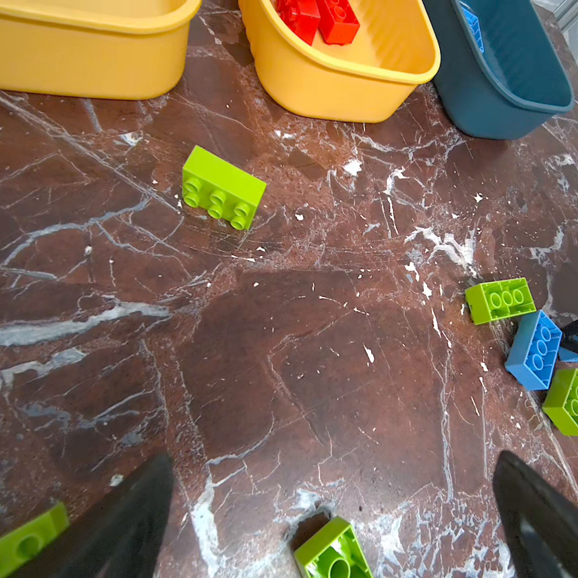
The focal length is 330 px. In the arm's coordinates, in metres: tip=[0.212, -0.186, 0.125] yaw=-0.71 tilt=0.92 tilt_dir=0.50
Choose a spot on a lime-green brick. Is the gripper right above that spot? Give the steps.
Lime-green brick: at (11, 550)
Going straight down, the gripper lands at: (246, 449)
Offset right in the image: about -0.095 m
Offset up in the image: about -0.030 m
Image right, in the arm's axes = (cos(yaw), sin(yaw)) = (cos(-0.71), sin(-0.71)) = (0.758, -0.652)
Image up, in the arm's axes = (-sin(yaw), cos(yaw)) = (0.652, 0.758)
Move = offset right * image right + offset up * image up = -0.095 * (0.758, -0.652) + (-0.030) * (0.652, 0.758) = (-0.092, 0.039) m
Target = tip + move = (0.212, -0.186) + (-0.092, 0.039) = (0.120, -0.147) m
Distance to move = sqrt((-0.092)^2 + 0.039^2) = 0.100 m
Lined up (within 0.02 m)? 0.100 >= 0.02, so no
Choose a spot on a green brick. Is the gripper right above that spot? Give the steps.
Green brick: at (499, 299)
Going straight down, the gripper lands at: (246, 449)
Offset right in the image: about 0.211 m
Offset up in the image: about 0.109 m
Image right, in the arm's axes = (cos(yaw), sin(yaw)) = (cos(-0.71), sin(-0.71)) = (0.758, -0.652)
Image up, in the arm's axes = (-sin(yaw), cos(yaw)) = (0.652, 0.758)
Move = offset right * image right + offset up * image up = 0.211 * (0.758, -0.652) + 0.109 * (0.652, 0.758) = (0.231, -0.055) m
Target = tip + move = (0.212, -0.186) + (0.231, -0.055) = (0.443, -0.241) m
Distance to move = sqrt(0.231^2 + (-0.055)^2) = 0.237 m
Lined up (within 0.02 m)? 0.237 >= 0.02, so no
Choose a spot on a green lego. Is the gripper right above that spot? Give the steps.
Green lego: at (219, 189)
Going straight down, the gripper lands at: (246, 449)
Offset right in the image: about -0.035 m
Offset up in the image: about 0.142 m
Image right, in the arm's axes = (cos(yaw), sin(yaw)) = (cos(-0.71), sin(-0.71)) = (0.758, -0.652)
Image up, in the arm's axes = (-sin(yaw), cos(yaw)) = (0.652, 0.758)
Move = offset right * image right + offset up * image up = -0.035 * (0.758, -0.652) + 0.142 * (0.652, 0.758) = (0.066, 0.130) m
Target = tip + move = (0.212, -0.186) + (0.066, 0.130) = (0.278, -0.056) m
Distance to move = sqrt(0.066^2 + 0.130^2) = 0.146 m
Lined up (within 0.02 m)? 0.146 >= 0.02, so no
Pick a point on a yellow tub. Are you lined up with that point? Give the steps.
Yellow tub: at (351, 83)
Going straight down, the gripper lands at: (246, 449)
Offset right in the image: about 0.047 m
Offset up in the image: about 0.242 m
Image right, in the arm's axes = (cos(yaw), sin(yaw)) = (cos(-0.71), sin(-0.71)) = (0.758, -0.652)
Image up, in the arm's axes = (-sin(yaw), cos(yaw)) = (0.652, 0.758)
Move = offset right * image right + offset up * image up = 0.047 * (0.758, -0.652) + 0.242 * (0.652, 0.758) = (0.193, 0.153) m
Target = tip + move = (0.212, -0.186) + (0.193, 0.153) = (0.405, -0.033) m
Distance to move = sqrt(0.193^2 + 0.153^2) = 0.246 m
Lined up (within 0.02 m)? 0.246 >= 0.02, so no
